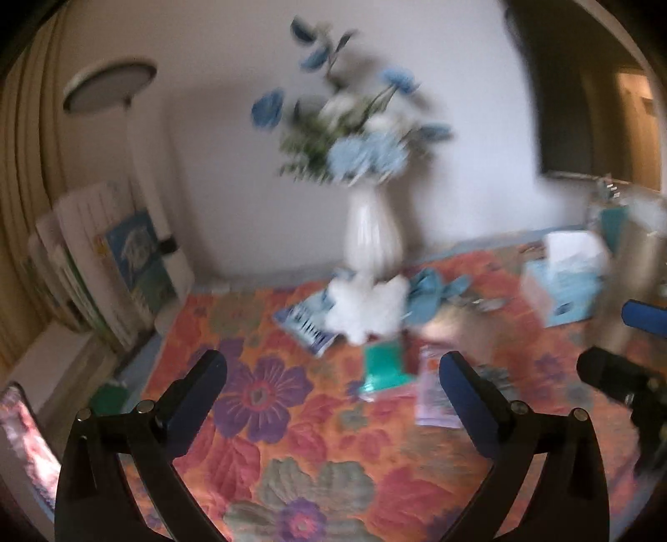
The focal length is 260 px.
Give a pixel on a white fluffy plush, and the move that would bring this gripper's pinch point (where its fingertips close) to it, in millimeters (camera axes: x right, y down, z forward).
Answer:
(367, 307), offset (39, -5, 136)

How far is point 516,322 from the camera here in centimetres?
25.7

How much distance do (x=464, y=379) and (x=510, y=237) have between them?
0.514 metres

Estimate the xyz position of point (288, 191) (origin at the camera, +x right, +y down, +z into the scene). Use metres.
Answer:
(-0.074, -0.155, 0.433)

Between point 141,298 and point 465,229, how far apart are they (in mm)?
659

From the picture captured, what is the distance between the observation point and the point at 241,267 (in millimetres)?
502

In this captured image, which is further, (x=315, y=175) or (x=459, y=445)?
(x=315, y=175)

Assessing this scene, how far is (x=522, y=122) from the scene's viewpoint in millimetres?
351

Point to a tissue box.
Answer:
(563,288)

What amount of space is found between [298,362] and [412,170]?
1.222 feet

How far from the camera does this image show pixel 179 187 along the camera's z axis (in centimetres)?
41.5

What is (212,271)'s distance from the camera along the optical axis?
0.503 m

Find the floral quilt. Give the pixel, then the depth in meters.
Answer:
(292, 459), 0.180 meters

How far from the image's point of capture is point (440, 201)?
44.7 cm

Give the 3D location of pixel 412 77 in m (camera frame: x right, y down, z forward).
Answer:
(0.145, -0.356, 0.333)

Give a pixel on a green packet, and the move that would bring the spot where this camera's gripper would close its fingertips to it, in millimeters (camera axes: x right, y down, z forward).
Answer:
[382, 367], offset (48, 48, 94)

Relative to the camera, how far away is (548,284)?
0.746 feet

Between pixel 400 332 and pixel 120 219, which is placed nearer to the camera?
pixel 400 332

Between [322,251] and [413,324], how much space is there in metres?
0.268

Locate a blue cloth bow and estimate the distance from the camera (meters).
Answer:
(434, 292), 0.274 meters

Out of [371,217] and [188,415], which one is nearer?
[188,415]

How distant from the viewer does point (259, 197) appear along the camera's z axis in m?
0.436
